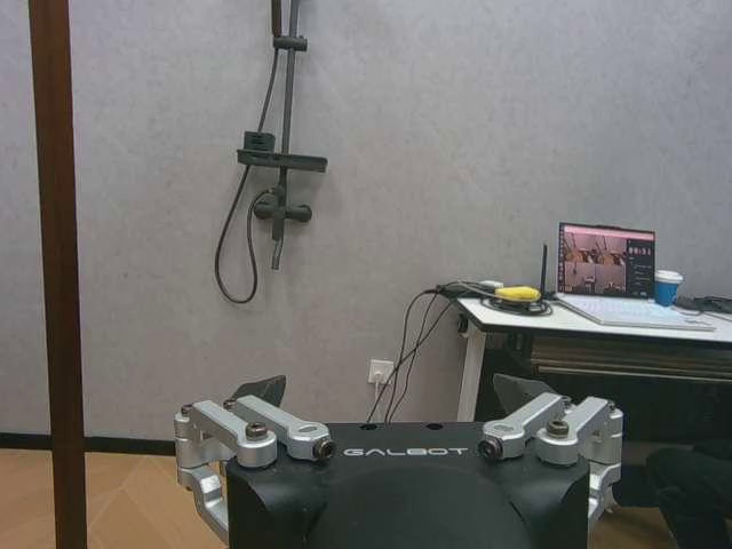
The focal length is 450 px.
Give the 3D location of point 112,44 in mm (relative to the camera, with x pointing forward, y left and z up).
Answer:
(1427, 815, 756)

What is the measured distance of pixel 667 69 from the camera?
1.526m

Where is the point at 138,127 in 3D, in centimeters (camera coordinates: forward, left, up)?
(147.4, 75.3, 50.4)

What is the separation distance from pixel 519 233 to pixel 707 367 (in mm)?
677

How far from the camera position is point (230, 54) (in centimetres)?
144.8

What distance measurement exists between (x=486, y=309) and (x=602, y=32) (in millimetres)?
1046

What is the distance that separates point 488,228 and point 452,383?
583mm

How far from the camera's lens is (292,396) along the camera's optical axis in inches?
65.42

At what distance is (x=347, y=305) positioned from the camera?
5.294 feet

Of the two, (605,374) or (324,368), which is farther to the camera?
(324,368)

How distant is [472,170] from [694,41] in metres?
0.861

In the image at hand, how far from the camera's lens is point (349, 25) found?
4.760 feet

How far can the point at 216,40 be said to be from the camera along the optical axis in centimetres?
143.9

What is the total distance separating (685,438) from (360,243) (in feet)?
4.313

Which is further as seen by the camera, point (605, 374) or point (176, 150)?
point (176, 150)

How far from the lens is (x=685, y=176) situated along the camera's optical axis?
5.235 feet

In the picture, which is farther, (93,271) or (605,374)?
(93,271)

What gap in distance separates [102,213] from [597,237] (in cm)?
163.7

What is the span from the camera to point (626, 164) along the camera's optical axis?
1.577m

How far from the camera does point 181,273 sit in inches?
61.52

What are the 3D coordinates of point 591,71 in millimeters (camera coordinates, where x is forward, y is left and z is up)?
(1514, -759, 708)
